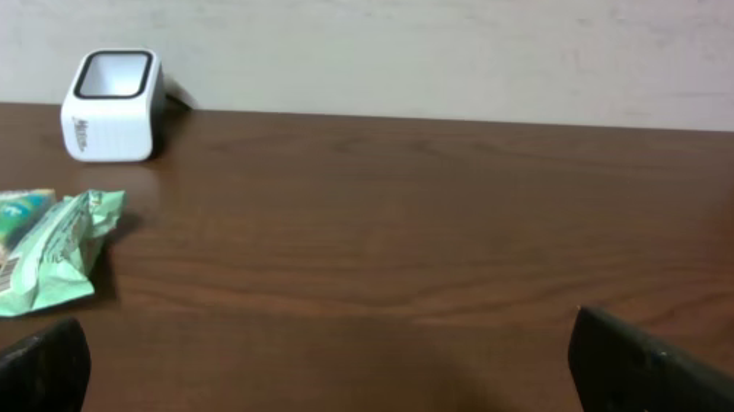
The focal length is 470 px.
Input: Which direction, left or right, would a camera pan that heads away from the green packet seen at (41, 277)?
Output: Right.
Input: In the unaltered camera image, is the green packet seen at (41, 277) to the right or left of the gripper?
Output: Left.
